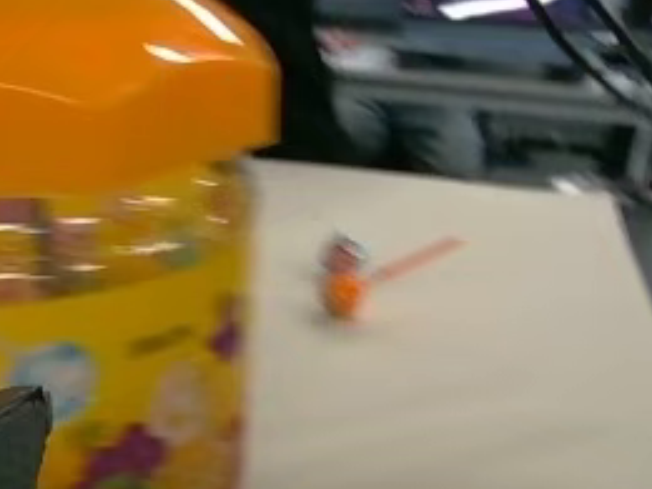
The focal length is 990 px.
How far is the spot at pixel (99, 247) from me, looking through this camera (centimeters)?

19.9 cm

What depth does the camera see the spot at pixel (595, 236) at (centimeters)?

75.3 cm

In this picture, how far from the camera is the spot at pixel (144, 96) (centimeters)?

19.6 cm

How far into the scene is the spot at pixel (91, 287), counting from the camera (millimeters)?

199 mm

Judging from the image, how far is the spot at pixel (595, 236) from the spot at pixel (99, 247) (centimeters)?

60.7 cm

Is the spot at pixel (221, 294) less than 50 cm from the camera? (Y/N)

Y

